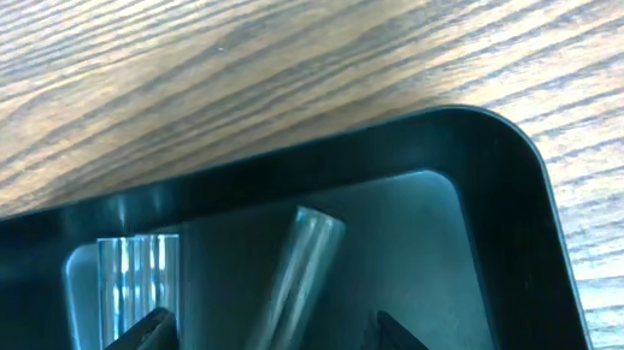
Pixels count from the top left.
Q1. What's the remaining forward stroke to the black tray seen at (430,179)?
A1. The black tray seen at (430,179): 5.7 cm.

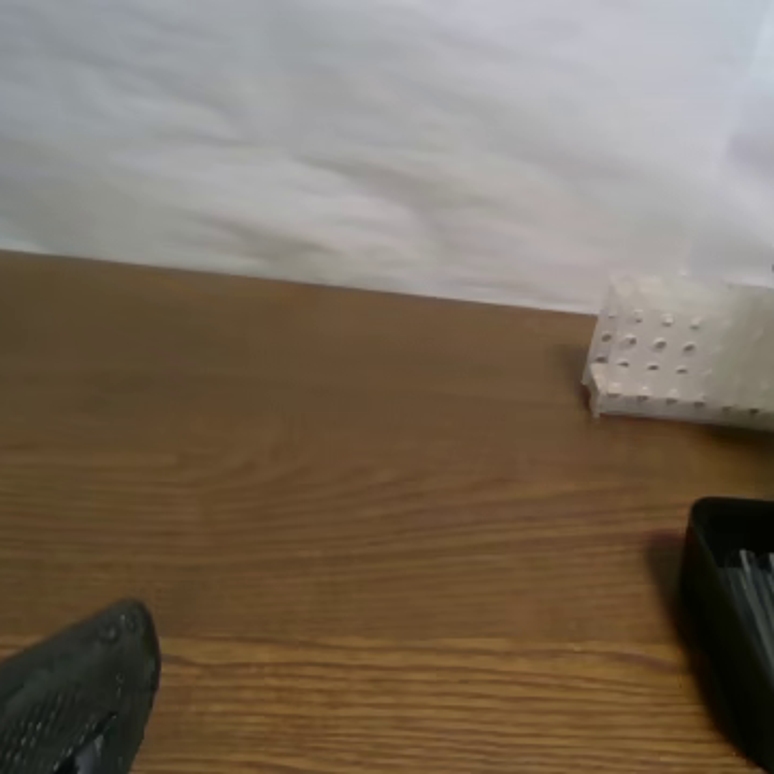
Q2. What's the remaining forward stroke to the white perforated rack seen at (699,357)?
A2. The white perforated rack seen at (699,357): 38.7 cm.

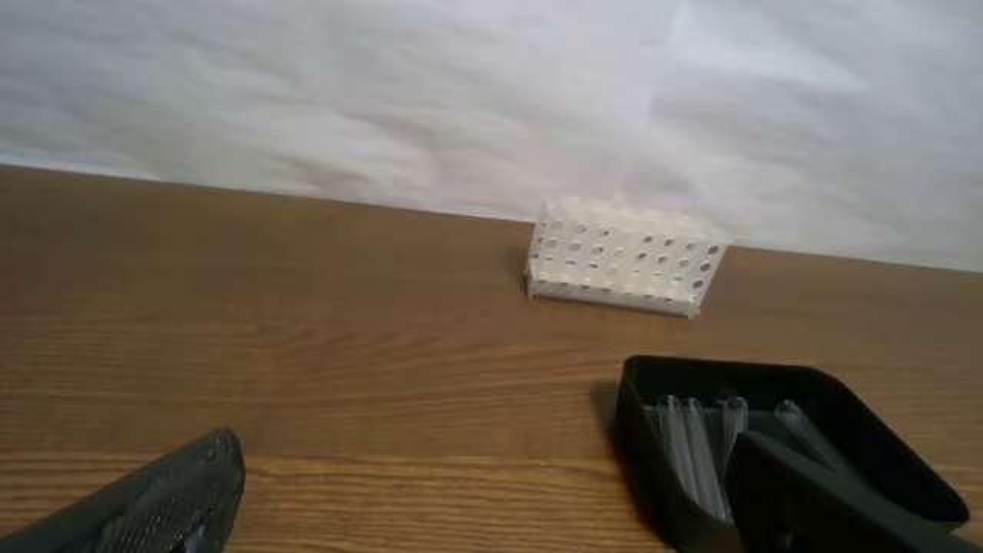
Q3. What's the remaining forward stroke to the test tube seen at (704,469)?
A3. The test tube seen at (704,469): 17.8 cm.

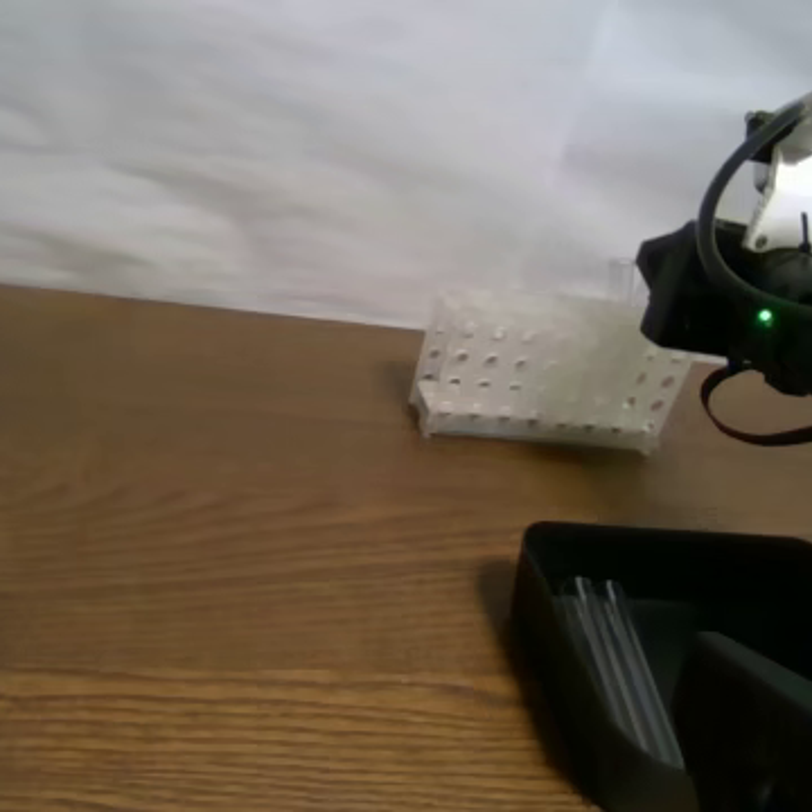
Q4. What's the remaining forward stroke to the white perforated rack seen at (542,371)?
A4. The white perforated rack seen at (542,371): 38.8 cm.

